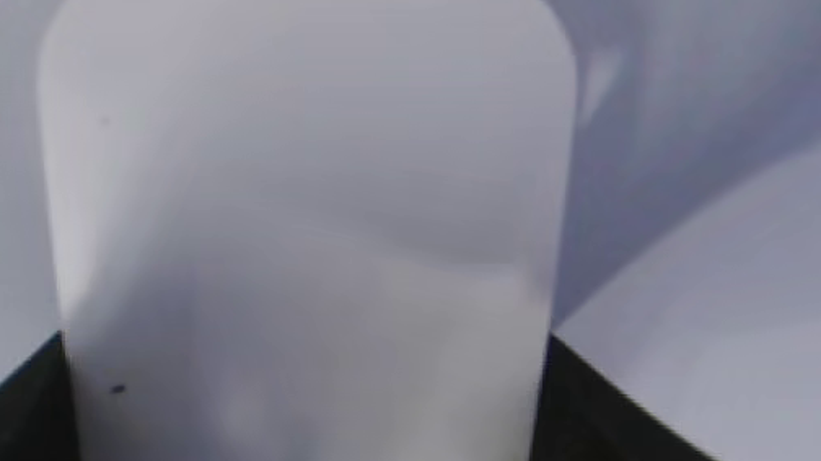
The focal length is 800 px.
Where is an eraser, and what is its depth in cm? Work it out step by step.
Location: (307, 254)
Edges: (57, 290), (551, 290)
Size in the image = 551 - 57 = 494 px
Physical size ≈ 6.2 cm
Depth = focal length * physical size / size in the image = 800 * 6.2 / 494 = 10.0 cm
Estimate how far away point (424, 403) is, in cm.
10.6
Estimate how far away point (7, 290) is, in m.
0.131
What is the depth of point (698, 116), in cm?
11.5
